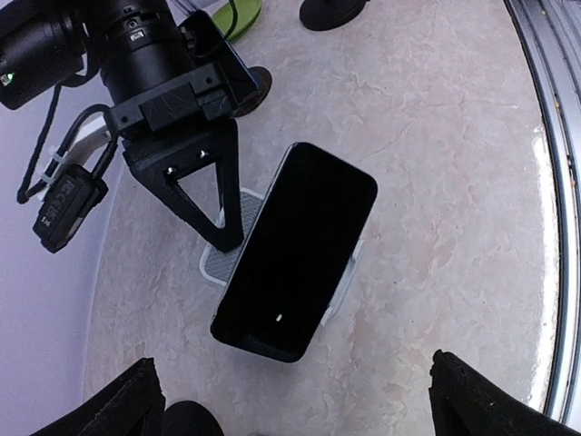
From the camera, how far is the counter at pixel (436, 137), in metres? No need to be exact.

0.30

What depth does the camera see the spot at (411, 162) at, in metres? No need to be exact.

0.30

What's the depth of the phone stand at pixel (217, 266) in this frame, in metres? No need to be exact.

0.21

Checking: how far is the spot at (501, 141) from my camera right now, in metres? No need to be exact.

0.26

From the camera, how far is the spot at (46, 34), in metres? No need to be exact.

0.13

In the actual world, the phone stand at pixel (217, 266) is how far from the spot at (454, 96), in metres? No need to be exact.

0.29

